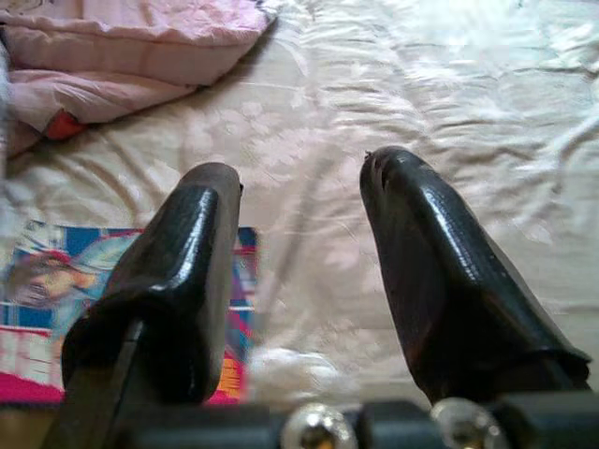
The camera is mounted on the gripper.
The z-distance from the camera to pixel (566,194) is 402 mm.
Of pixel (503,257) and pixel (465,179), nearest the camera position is pixel (503,257).
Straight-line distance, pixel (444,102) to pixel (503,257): 492 mm.
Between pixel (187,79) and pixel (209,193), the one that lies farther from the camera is pixel (187,79).
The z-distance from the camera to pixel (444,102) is 503 mm.
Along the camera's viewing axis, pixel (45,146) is 412 mm out.
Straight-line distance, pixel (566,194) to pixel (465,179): 107 mm.
